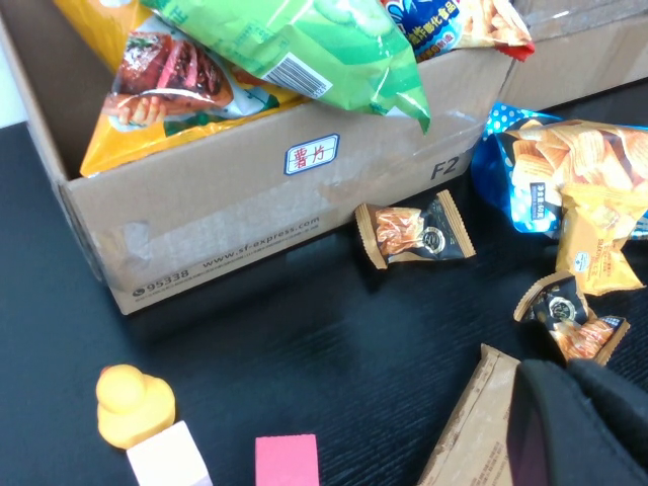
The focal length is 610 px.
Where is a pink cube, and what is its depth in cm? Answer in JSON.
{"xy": [287, 460], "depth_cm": 36.9}
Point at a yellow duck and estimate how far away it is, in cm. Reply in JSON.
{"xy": [136, 409], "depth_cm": 37.8}
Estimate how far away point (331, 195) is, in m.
0.455
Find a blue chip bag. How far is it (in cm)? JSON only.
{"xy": [541, 144], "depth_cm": 49.2}
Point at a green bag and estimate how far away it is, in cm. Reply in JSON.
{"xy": [340, 53], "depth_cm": 30.7}
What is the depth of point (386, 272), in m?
0.486
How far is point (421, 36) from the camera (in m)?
0.389
